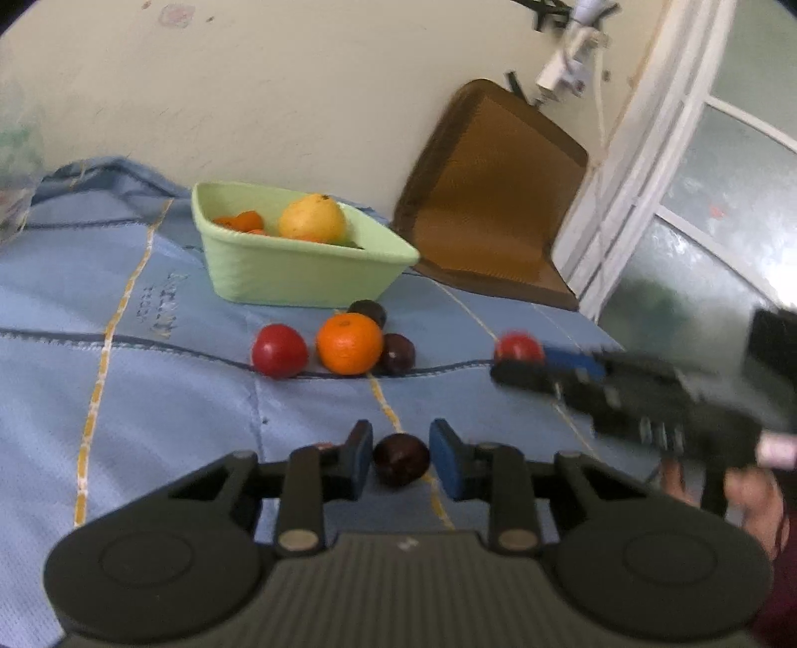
> Is the breadth of the orange located at (349,343) smaller than 5.2 centimeters? True or false?
True.
> Which is nearer in depth, the large yellow fruit located at (317,219) or the orange located at (349,343)?
orange
> Find the distance between the red fruit located at (280,354) and the camera. I need it in centimetres. Leave out the unit.
18.0
> What distance separates the pale green basket located at (250,268) from the camera? I need it in centimetres. Leave out the unit.
21.1
